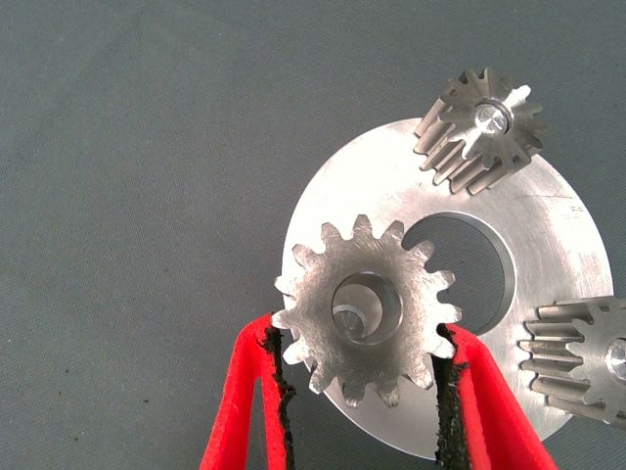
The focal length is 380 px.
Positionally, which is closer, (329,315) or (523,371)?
(329,315)

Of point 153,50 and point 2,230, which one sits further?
point 153,50

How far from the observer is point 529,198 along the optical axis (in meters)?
0.158

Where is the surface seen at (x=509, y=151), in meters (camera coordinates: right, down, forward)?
(0.066, -0.031, 0.132)

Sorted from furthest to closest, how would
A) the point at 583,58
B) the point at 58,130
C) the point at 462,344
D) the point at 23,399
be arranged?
the point at 583,58 → the point at 58,130 → the point at 23,399 → the point at 462,344

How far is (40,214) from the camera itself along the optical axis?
140 mm

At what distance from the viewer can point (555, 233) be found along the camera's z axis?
0.512 ft

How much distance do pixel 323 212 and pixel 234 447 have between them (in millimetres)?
92

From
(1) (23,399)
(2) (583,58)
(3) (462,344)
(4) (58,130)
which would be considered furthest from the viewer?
(2) (583,58)

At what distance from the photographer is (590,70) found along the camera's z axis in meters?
0.187

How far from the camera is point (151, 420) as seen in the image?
5.08 inches

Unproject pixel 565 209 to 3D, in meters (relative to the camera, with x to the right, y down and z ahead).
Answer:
(0.104, -0.013, 0.159)

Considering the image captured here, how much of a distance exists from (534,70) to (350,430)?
0.183m

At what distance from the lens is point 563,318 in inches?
5.21

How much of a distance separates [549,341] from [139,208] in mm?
157

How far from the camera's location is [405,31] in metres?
0.179

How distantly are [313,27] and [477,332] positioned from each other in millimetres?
150

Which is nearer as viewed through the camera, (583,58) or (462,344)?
(462,344)

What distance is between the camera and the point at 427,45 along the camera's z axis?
17.9cm

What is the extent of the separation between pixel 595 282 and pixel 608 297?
0.032 meters

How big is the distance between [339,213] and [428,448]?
0.295 ft

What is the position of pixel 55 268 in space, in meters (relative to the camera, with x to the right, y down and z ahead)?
(-0.096, 0.011, 0.137)

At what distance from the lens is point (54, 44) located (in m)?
0.156
